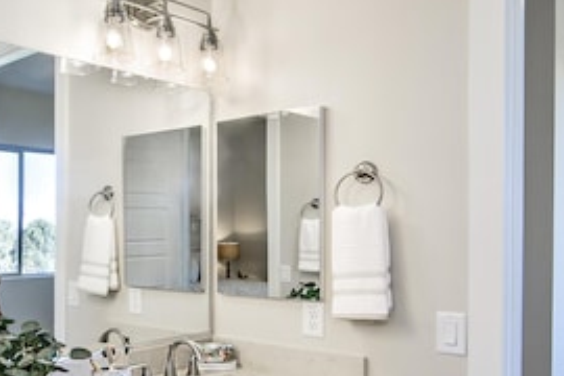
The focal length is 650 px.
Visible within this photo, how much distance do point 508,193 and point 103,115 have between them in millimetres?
1210

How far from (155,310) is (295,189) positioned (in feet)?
2.07

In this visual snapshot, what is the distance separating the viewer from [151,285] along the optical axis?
2.19 m

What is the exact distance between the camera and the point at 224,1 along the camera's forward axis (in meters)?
2.43

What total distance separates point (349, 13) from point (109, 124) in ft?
2.67

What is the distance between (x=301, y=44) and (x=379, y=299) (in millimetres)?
867

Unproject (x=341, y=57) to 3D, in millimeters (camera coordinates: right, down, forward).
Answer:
(166, -386, 2122)

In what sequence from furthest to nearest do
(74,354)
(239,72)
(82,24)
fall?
(239,72) > (82,24) > (74,354)

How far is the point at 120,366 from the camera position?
1.90m

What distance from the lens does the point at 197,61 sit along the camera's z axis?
7.82ft

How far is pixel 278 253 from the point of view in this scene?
222 centimetres

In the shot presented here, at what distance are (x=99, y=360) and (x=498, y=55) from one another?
1.34 meters

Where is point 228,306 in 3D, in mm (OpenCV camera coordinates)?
(-196, 431, 2323)

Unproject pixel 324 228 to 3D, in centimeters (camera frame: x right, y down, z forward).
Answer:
(13, 14, 211)

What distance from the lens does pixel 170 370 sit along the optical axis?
2.05 m

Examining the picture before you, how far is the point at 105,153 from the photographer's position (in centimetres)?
209

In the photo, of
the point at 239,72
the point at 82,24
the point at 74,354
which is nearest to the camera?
the point at 74,354

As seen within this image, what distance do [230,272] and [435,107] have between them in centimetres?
88

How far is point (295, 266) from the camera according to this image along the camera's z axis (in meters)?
2.17

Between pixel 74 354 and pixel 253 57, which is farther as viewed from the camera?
pixel 253 57

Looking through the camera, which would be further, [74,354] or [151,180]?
[151,180]

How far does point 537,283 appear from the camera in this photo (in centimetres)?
324

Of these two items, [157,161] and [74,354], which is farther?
[157,161]
